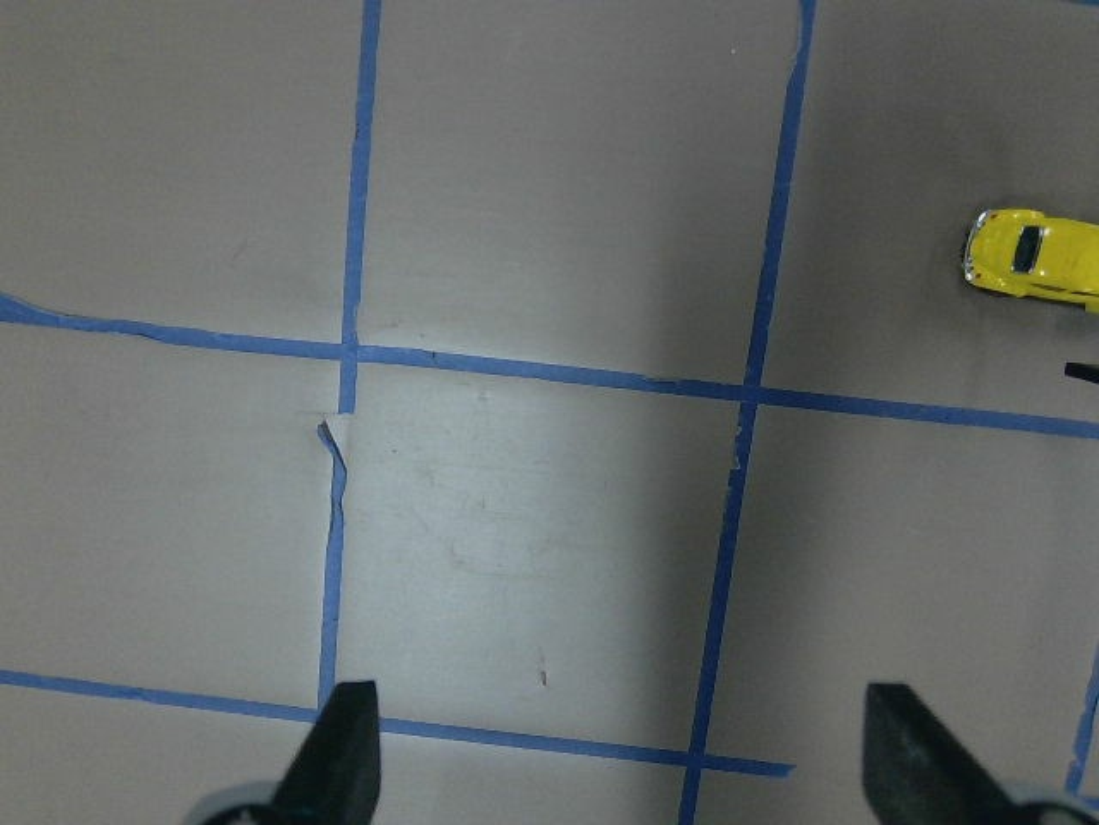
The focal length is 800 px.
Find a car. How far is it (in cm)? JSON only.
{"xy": [1024, 253], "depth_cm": 42.7}
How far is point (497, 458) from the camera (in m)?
0.49
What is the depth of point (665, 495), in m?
0.49
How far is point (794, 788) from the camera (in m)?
0.52
